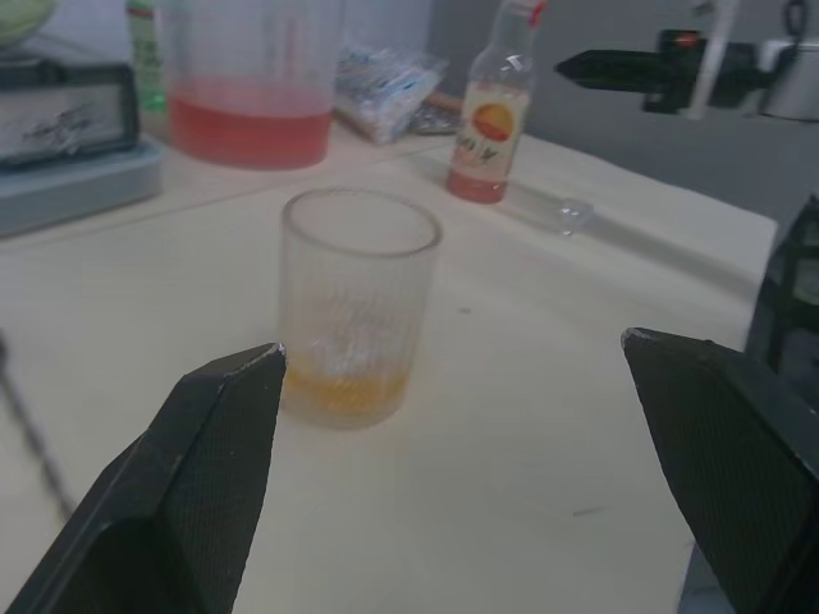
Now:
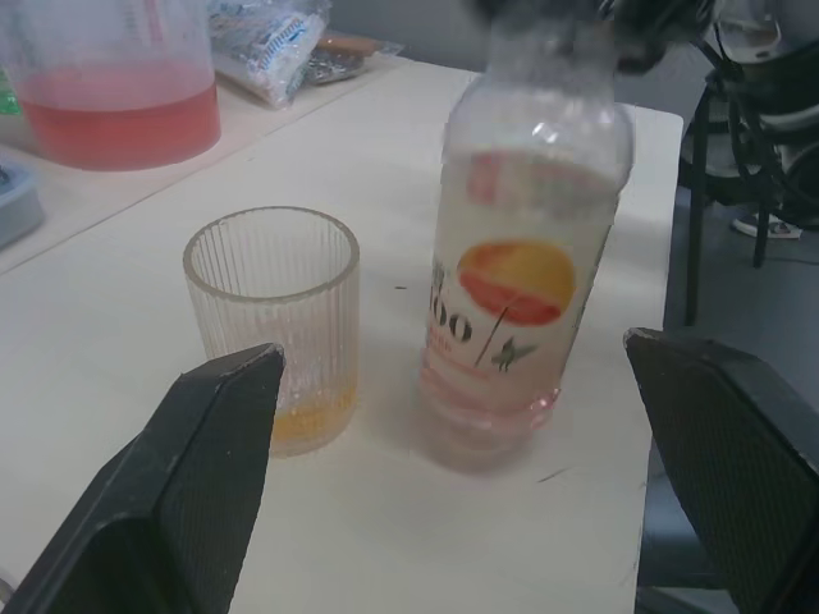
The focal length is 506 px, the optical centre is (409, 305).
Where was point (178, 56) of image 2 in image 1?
[307, 80]
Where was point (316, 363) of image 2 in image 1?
[379, 332]
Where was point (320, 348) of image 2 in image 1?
[386, 317]
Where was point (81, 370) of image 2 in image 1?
[161, 313]
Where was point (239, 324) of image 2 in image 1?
[320, 273]
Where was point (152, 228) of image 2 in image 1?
[249, 217]
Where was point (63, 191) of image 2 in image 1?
[181, 174]
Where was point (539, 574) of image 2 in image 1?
[560, 597]
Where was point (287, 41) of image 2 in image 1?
[401, 89]
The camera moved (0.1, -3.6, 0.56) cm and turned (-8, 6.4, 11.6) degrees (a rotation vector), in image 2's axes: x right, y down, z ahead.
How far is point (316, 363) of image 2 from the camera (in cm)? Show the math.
In image 1: (379, 332)
Lens distortion: small
Corrected for the turn = (379, 332) rotated by (8, -6.4, -11.6) degrees = (321, 273)
Disparity in y = 273 - 363 = -90 px
Pixels from centre = 273 - 305 = -32 px
Depth = (focal length * move down - pixels from centre * move ahead) / disparity = (506 * (-3.6) - (-32) * 0.56) / (-90) = (-1821.6 - (-17.92)) / (-90) = -1803.68 / (-90) = 20.0 cm
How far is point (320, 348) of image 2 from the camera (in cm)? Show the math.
In image 1: (386, 317)
Lens distortion: small
Corrected for the turn = (386, 317) rotated by (8, -6.4, -11.6) degrees = (325, 256)
Disparity in y = 256 - 348 = -92 px
Pixels from centre = 256 - 305 = -49 px
Depth = (focal length * move down - pixels from centre * move ahead) / disparity = (506 * (-3.6) - (-49) * 0.56) / (-92) = (-1821.6 - (-27.44)) / (-92) = -1794.16 / (-92) = 19.5 cm
